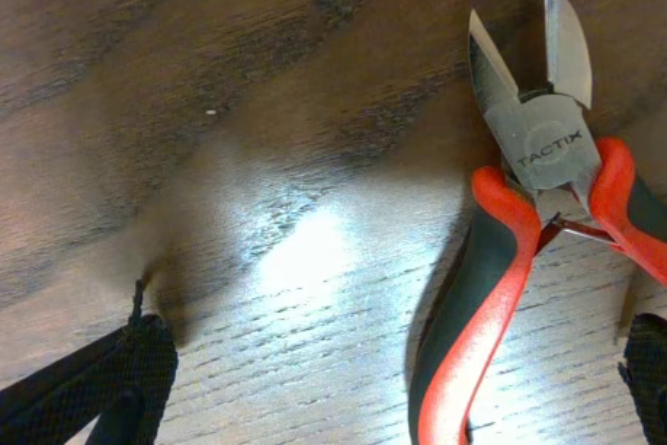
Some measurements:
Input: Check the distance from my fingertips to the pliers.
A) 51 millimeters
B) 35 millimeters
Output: A) 51 millimeters
